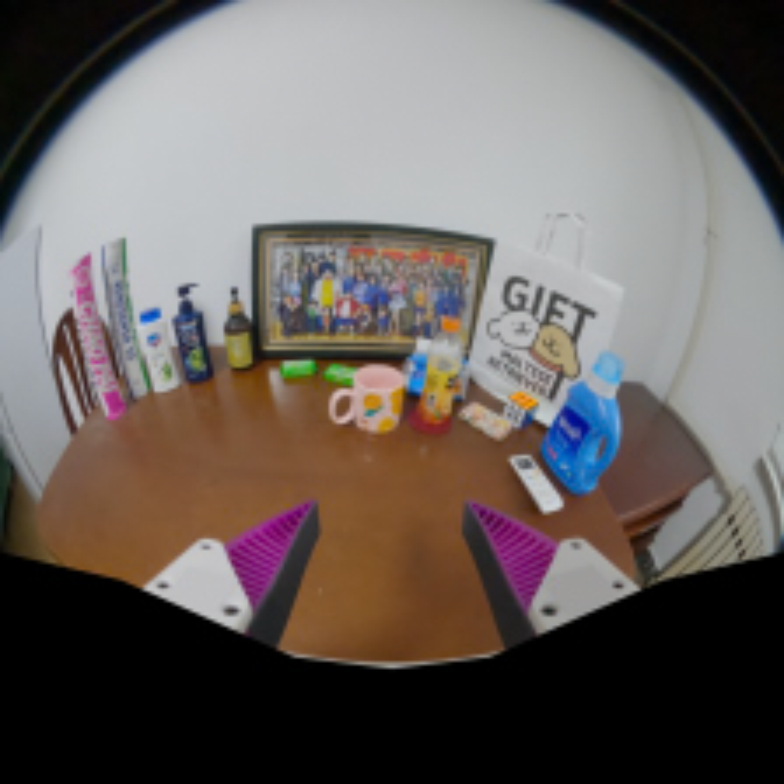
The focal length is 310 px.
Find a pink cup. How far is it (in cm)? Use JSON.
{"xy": [376, 397], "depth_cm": 53.2}
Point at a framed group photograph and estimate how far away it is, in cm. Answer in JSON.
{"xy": [320, 288], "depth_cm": 72.2}
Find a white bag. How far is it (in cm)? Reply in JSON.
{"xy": [544, 323], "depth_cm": 57.2}
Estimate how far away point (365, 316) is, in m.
0.766
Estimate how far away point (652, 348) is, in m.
0.980
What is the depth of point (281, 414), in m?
0.594
